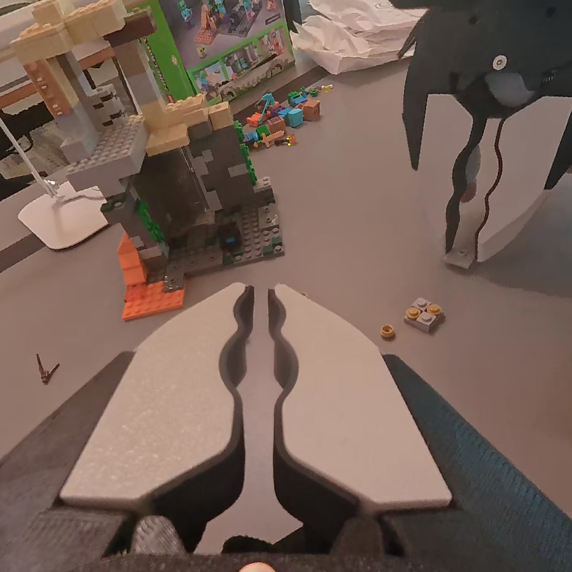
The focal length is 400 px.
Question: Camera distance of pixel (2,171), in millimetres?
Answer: 2804 mm

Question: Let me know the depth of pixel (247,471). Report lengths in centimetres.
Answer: 18.8 cm

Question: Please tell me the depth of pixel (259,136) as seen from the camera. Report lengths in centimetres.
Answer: 45.8 cm

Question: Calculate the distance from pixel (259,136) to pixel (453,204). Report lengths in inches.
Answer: 10.9 in

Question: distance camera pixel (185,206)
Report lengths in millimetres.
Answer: 359 mm

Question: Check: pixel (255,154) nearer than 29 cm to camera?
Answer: No

